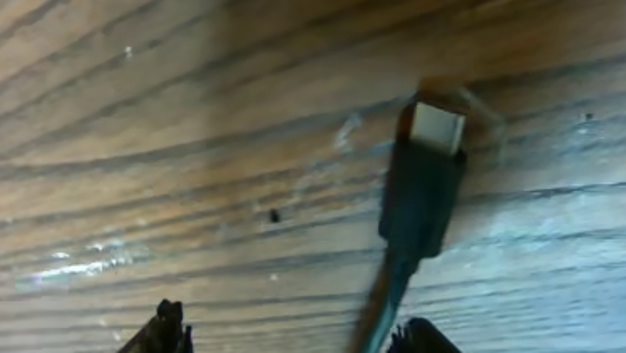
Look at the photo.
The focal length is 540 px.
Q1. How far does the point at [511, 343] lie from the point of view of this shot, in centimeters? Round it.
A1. 12 cm

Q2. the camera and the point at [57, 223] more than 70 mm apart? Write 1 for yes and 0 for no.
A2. 1

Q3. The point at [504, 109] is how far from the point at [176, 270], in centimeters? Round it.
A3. 8 cm

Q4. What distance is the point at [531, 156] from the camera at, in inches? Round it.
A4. 4 in

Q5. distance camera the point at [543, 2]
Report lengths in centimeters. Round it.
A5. 8 cm

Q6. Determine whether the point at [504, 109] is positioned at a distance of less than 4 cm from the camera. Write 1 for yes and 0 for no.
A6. 0

